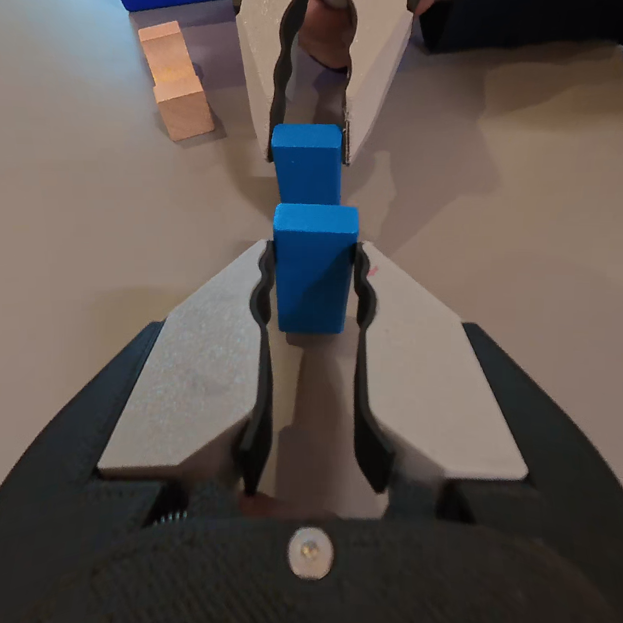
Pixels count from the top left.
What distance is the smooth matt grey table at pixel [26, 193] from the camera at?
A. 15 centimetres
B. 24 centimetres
B. 24 centimetres
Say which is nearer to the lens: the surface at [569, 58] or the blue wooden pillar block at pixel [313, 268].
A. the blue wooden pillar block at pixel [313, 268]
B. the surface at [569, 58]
A. the blue wooden pillar block at pixel [313, 268]
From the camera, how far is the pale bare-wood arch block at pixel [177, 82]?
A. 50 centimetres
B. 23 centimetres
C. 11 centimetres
B. 23 centimetres
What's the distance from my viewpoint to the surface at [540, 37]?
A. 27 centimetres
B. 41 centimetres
A. 27 centimetres
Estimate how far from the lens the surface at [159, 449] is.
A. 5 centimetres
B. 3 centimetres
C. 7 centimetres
C. 7 centimetres
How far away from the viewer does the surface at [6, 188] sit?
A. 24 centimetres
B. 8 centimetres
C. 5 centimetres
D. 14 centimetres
A. 24 centimetres
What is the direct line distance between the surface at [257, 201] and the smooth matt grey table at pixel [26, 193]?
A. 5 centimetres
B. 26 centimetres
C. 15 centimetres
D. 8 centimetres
C. 15 centimetres
